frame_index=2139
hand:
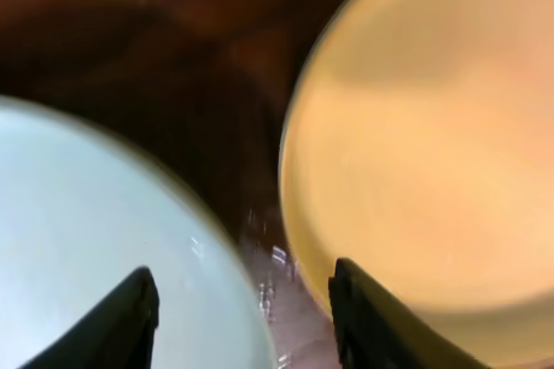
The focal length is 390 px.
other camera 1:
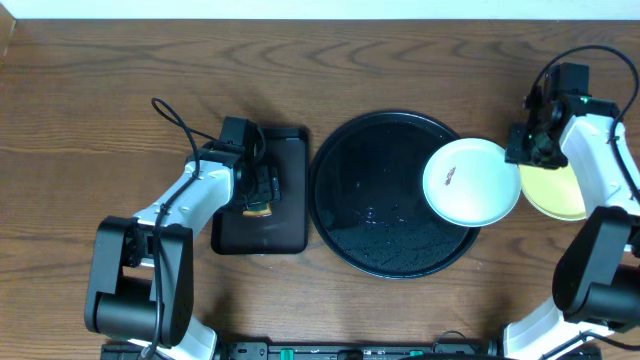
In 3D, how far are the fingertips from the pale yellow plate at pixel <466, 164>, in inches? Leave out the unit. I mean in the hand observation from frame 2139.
5.1
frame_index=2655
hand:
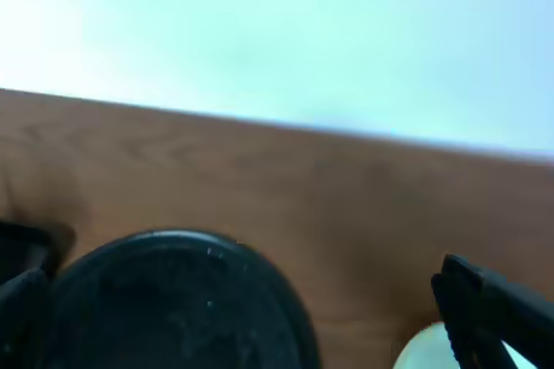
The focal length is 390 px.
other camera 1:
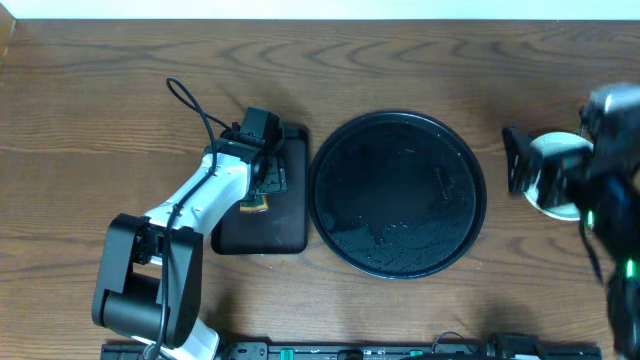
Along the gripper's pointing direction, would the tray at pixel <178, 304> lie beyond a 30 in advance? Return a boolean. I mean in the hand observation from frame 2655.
false
